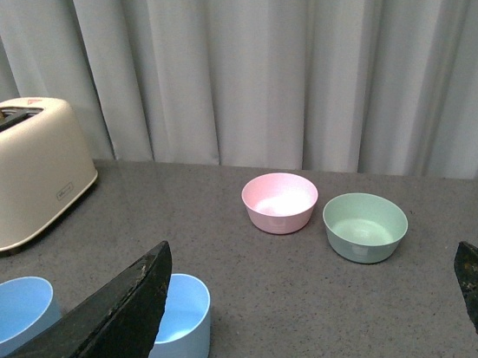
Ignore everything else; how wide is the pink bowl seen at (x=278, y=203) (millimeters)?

112mm

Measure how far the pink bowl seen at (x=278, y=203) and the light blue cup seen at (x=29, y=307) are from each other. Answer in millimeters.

362mm

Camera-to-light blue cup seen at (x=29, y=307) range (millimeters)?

356mm

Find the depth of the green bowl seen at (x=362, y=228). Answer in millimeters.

532mm

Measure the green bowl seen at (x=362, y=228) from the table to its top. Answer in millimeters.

44mm

